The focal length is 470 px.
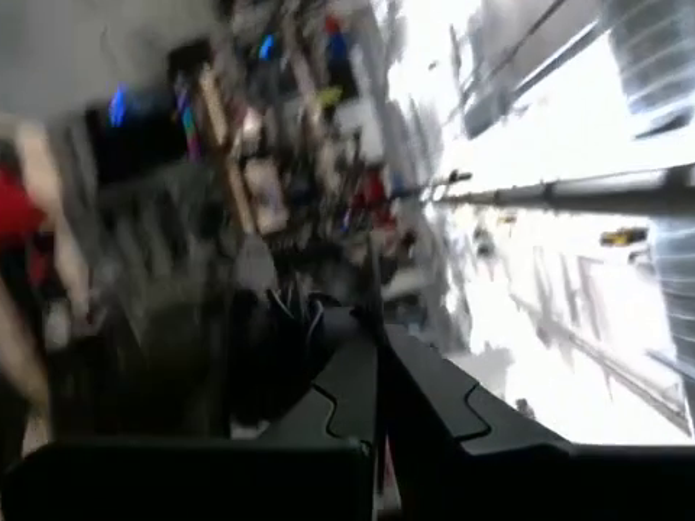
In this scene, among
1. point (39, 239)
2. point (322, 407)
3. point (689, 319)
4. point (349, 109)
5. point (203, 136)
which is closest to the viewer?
point (322, 407)

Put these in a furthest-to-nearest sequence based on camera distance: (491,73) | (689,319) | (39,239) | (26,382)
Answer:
(491,73) > (689,319) > (39,239) > (26,382)

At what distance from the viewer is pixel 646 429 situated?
3.623 meters

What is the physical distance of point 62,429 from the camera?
27.86 inches

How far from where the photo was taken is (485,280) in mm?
5946

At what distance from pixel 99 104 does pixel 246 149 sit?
2.794 ft

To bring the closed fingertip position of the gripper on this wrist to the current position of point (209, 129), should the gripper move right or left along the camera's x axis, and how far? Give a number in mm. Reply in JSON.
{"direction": "left", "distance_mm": 632}

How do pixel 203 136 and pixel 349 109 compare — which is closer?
pixel 203 136

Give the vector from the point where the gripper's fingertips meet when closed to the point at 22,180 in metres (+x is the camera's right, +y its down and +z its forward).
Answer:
(-0.549, -0.154, 0.646)

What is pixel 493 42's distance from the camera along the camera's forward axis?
4.896m

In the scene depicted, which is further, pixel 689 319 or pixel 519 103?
pixel 519 103

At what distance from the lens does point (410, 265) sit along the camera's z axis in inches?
239.59

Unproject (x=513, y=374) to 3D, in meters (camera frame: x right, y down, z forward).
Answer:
(2.029, 1.397, 5.814)

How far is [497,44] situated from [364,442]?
5460 mm

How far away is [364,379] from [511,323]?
6201 mm

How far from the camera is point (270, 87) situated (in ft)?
15.392

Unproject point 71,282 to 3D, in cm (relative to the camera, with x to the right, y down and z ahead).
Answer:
(-48.5, 3.9, 80.0)

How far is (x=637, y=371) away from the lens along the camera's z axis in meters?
3.670

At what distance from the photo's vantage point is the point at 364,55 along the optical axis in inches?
220.66

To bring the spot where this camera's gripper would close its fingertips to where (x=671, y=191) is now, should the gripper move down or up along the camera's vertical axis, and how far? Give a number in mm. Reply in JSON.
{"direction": "up", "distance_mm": 269}

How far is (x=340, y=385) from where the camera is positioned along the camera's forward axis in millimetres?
73

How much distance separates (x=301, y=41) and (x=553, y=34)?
2.786 metres

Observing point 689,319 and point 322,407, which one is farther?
point 689,319

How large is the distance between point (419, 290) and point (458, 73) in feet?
8.663

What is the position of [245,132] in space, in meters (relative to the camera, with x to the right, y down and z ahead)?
(-0.525, -0.656, 2.383)

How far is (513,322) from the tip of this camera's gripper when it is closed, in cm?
616.3

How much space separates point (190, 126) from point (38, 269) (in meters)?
1.741
